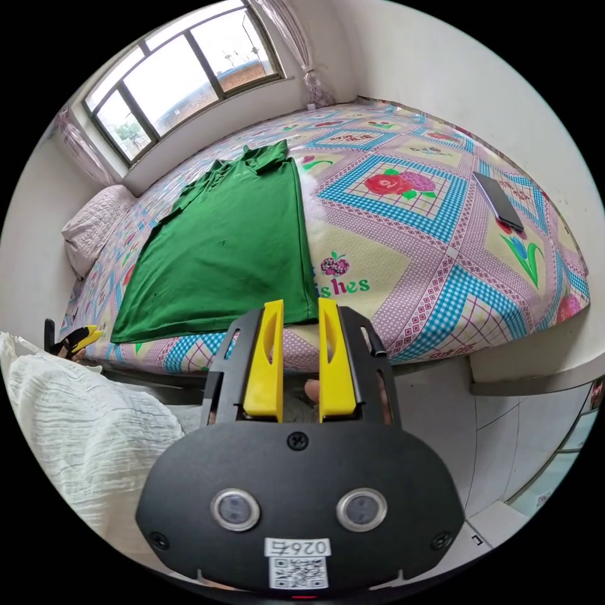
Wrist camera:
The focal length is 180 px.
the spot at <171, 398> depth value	14.8 inches
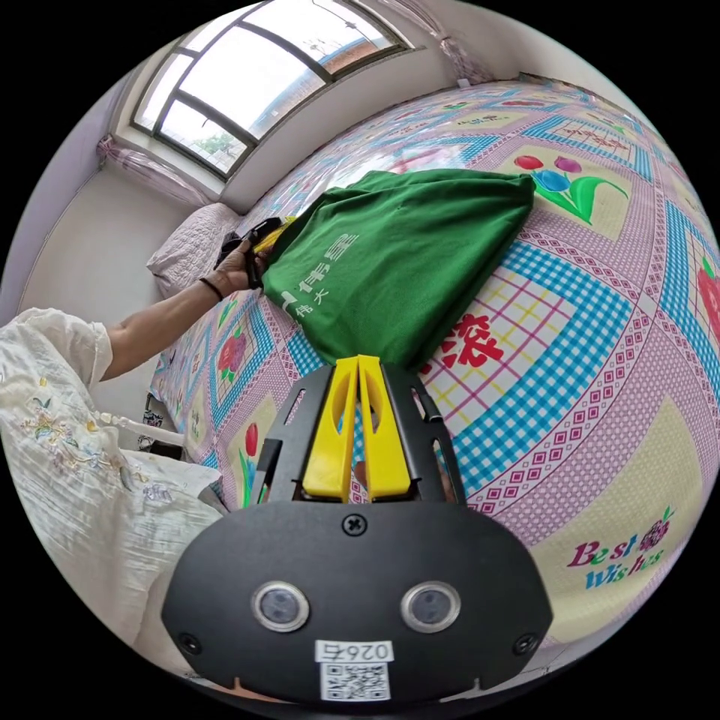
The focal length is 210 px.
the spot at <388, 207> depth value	10.5 inches
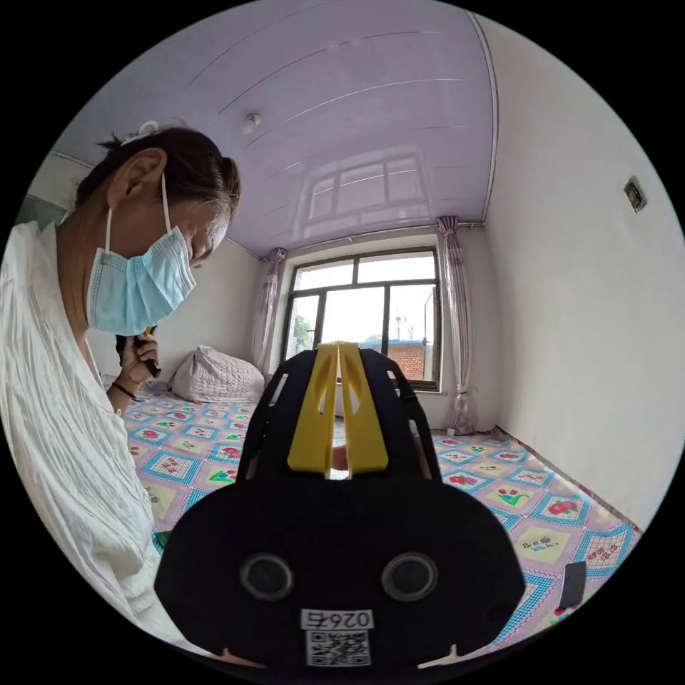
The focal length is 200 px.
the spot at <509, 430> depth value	59.6 inches
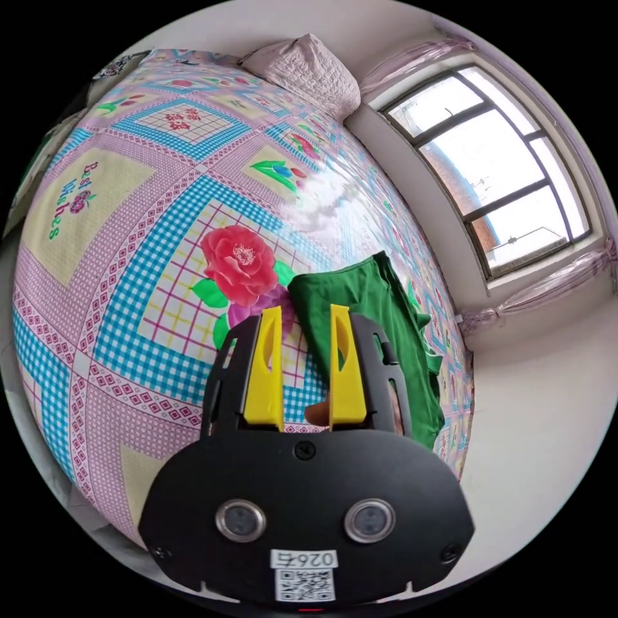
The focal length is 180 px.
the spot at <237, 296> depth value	9.3 inches
